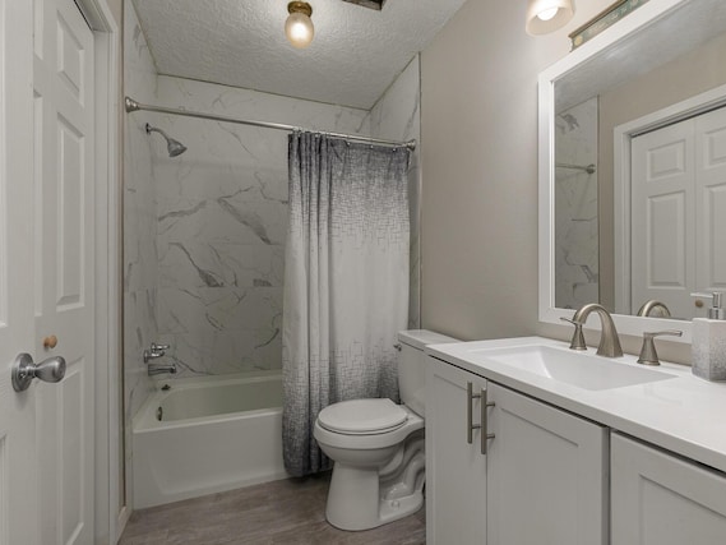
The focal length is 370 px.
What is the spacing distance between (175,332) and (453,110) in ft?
7.33

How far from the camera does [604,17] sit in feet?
3.69

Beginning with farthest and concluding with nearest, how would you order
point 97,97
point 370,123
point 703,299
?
1. point 370,123
2. point 97,97
3. point 703,299

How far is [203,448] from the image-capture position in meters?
1.93

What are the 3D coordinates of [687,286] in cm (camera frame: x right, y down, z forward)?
(84, 4, 94)

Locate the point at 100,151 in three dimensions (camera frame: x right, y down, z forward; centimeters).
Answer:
(-102, -47, 147)

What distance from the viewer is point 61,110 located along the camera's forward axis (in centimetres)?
119

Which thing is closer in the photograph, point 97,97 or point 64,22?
point 64,22

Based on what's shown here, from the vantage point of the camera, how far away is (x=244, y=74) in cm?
251

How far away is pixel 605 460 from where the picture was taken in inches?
25.0

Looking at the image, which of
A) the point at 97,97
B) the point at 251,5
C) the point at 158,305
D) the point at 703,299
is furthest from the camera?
the point at 158,305

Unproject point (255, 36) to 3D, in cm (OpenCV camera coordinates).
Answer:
(-59, -131, 208)

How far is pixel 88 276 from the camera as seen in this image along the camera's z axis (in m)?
1.40

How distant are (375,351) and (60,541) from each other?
4.76 feet

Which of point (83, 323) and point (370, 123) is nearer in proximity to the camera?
point (83, 323)

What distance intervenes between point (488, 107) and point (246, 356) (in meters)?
2.23

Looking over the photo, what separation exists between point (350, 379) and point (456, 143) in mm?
1381

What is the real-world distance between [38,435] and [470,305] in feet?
5.28

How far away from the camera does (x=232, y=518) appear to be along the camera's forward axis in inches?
67.9

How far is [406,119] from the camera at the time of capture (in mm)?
2397

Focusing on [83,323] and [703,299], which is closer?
[703,299]

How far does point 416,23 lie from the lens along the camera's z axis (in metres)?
1.96

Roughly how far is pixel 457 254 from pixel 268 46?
64.1 inches
